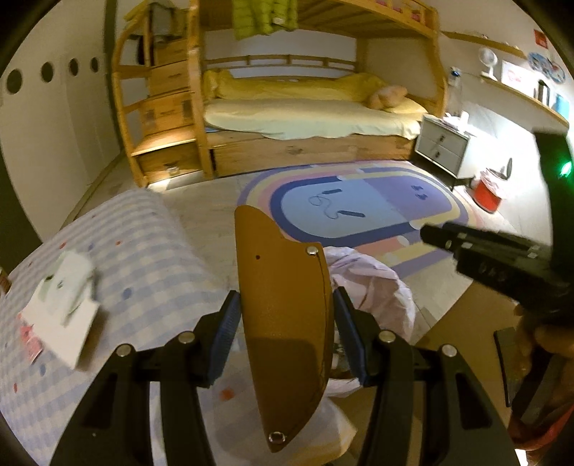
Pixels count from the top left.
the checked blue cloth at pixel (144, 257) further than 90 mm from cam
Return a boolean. True
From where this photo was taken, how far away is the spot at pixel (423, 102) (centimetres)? It's roughly 143.6 cm from the lens.
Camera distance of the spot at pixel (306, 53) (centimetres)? Approximately 184.7 cm.
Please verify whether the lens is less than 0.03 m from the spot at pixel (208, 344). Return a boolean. False
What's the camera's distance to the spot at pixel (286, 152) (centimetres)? About 122.8 cm from the camera.
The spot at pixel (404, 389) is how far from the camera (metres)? Roughly 0.047 m from the viewpoint.
